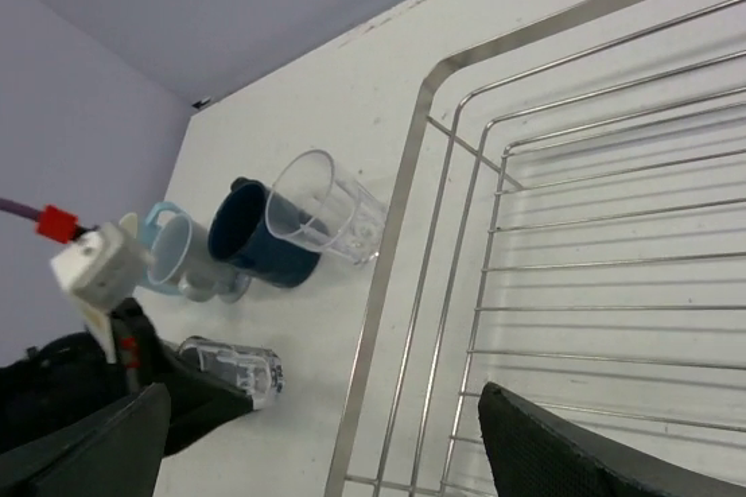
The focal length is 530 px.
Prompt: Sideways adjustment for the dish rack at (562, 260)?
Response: Roughly 0.162 meters to the right for the dish rack.

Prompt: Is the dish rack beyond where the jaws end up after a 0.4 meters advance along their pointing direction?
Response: No

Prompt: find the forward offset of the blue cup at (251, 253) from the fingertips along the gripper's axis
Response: Approximately 0.281 meters.

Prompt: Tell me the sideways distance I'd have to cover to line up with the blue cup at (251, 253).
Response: It's 0.069 meters to the left.

